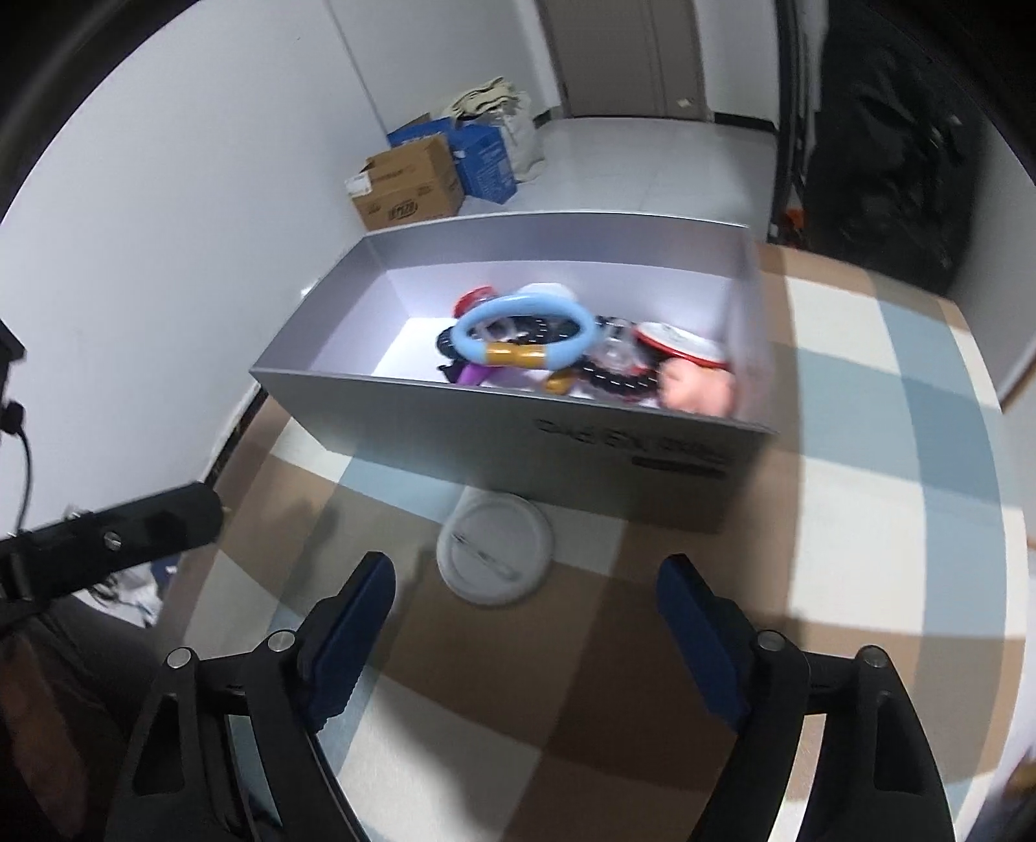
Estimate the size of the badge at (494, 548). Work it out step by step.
Physical span ≈ 4.2 cm
Endpoints: (475, 604), (514, 495)
Span in the image = sqrt((514 - 475)^2 + (604 - 495)^2) = 116 px
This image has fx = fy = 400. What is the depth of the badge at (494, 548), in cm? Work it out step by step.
Distance from the camera = focal length * physical span / span in the image = 400 * 4.2 / 116 = 14.5 cm
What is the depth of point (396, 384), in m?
0.103
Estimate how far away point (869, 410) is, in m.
0.128
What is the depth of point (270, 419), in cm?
20.6
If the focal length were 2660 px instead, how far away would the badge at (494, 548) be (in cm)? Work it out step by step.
Distance from the camera = focal length * physical span / span in the image = 2660 * 4.2 / 116 = 96.3 cm
